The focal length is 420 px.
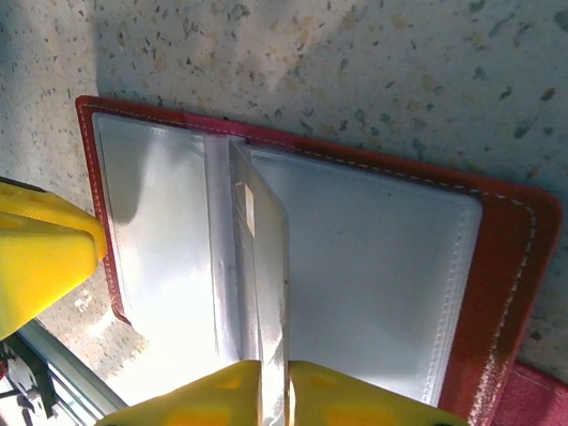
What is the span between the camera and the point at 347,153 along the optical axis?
10.0 centimetres

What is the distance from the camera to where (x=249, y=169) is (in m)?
0.104

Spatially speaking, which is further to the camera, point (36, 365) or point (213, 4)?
point (36, 365)

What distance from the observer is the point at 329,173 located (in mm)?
98

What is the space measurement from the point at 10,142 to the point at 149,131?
0.141 metres

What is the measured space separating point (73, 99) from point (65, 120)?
1.4 cm

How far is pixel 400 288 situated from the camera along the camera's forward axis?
0.313 feet

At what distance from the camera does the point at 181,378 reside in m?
0.196

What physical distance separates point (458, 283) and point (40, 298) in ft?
0.407

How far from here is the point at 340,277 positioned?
0.344 feet

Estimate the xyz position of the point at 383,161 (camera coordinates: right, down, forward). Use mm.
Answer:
(22, -12, 95)

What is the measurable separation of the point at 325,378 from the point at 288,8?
82mm

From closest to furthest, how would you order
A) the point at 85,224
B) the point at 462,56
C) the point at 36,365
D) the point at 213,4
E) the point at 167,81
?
the point at 462,56, the point at 213,4, the point at 167,81, the point at 85,224, the point at 36,365

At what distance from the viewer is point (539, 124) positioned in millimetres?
77

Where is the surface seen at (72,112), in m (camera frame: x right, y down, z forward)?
(-0.089, -0.042, 0.173)

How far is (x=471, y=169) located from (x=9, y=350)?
416 millimetres

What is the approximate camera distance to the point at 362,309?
10.4 centimetres

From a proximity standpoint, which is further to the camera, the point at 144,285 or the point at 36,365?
the point at 36,365

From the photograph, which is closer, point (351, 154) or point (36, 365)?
point (351, 154)

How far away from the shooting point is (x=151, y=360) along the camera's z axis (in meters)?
0.208

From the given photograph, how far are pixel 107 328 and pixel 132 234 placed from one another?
99 mm

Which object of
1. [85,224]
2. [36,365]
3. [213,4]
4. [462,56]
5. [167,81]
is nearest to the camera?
[462,56]

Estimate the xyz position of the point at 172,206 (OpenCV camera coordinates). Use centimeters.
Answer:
(-3.7, -0.2, 13.7)
